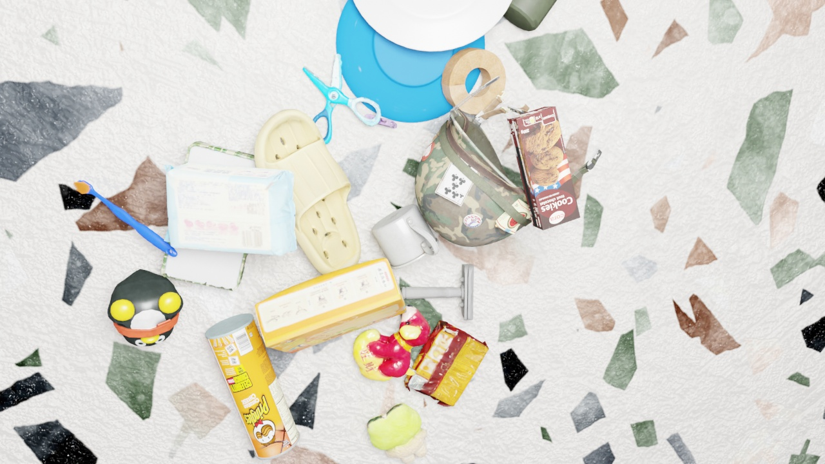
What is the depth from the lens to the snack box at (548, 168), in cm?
72.7
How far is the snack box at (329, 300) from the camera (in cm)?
86.8
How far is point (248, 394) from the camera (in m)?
0.878
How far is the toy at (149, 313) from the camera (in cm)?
85.9
